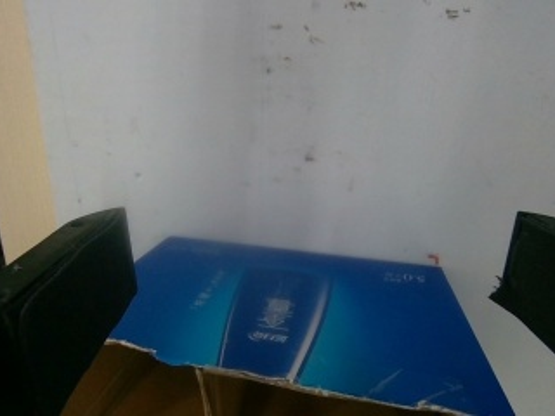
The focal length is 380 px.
How distant is point x=259, y=189 from point x=295, y=375, in inches? A rough figure will do. Number only. 7
Where along the depth axis is point x=453, y=89, counting from the camera, in inches? A rough figure will do. Number only. 11
How far would I have to move to get from point x=510, y=224 to point x=453, y=89 in a straight line, in inches? A rough figure will do. Number only. 5
Quick check: how far is point x=2, y=139 from point x=437, y=85, in inches? A rough figure will do. Number only. 16
Give me the range from the camera to point x=259, y=189. I need it in inches. A rough figure will do. Number only. 13
Compute the depth of point x=2, y=139 in camera coordinates. I need it in inches. A rough figure will do. Number only. 15
Depth check: is point x=295, y=375 in front of point x=510, y=224 from the camera's point of view? Yes
What's the z-distance of point x=500, y=227 from the camera, in inches? A rough figure will do. Number only. 12
